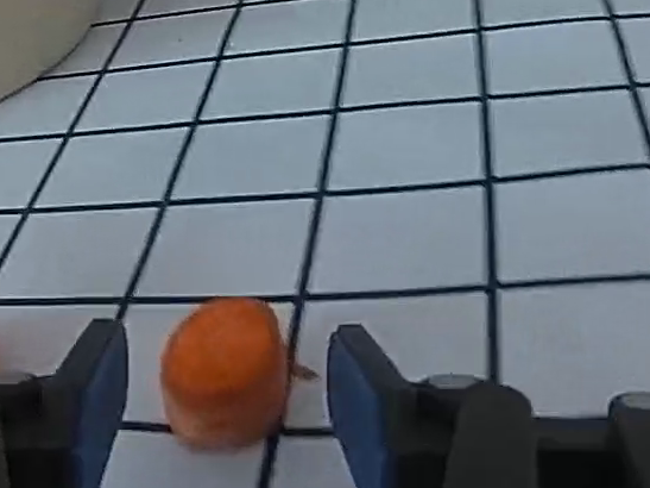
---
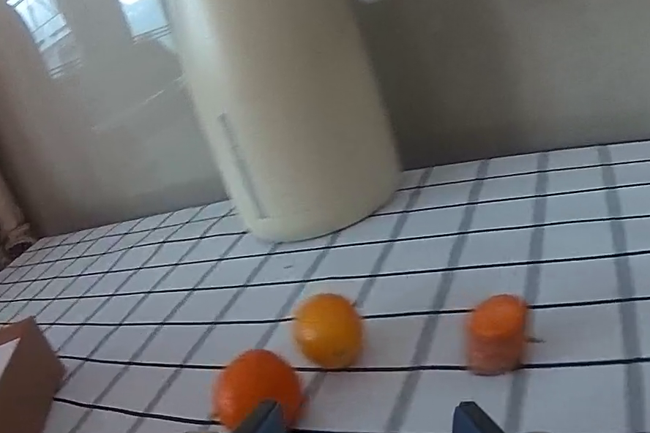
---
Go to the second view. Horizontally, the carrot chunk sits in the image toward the right.
